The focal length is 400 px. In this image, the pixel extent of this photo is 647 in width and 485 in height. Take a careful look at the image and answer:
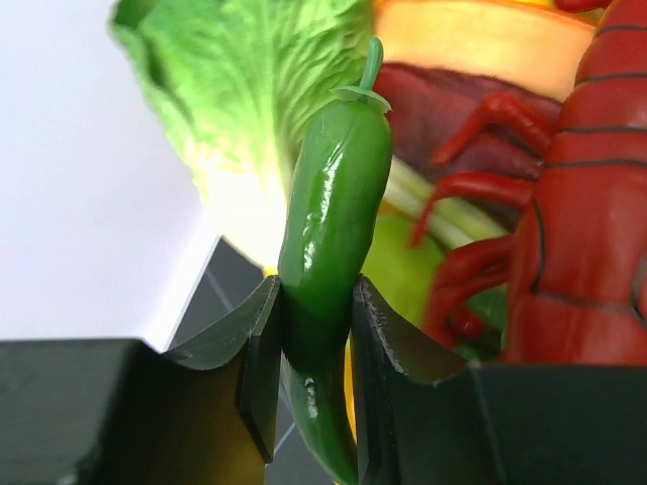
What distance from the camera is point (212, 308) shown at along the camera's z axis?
0.412m

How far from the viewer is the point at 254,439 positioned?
0.078 meters

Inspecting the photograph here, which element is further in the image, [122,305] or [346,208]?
[122,305]

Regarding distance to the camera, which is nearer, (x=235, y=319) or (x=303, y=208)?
(x=235, y=319)

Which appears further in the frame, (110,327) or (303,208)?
(110,327)

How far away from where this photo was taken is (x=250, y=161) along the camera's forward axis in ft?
0.632

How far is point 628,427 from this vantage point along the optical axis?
3.1cm

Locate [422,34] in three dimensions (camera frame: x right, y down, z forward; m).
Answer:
(0.043, -0.093, 0.176)

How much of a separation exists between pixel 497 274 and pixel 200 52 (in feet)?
0.518

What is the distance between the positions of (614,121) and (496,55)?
5.9 centimetres

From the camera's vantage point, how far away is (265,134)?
18.5 cm

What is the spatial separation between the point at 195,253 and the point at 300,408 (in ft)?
1.074

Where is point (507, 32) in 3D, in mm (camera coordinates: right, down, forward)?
(69, -79, 148)

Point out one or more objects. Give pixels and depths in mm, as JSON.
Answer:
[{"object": "round green fruit", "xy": [404, 273], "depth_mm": 184}, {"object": "red lobster", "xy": [576, 202], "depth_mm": 107}, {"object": "lettuce", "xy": [243, 81], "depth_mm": 179}, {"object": "green chili pepper", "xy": [334, 202], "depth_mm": 117}]

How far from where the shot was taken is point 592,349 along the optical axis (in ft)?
0.330

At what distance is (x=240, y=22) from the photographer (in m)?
0.172

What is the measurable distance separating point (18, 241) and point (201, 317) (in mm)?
178

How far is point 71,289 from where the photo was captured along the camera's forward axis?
380mm
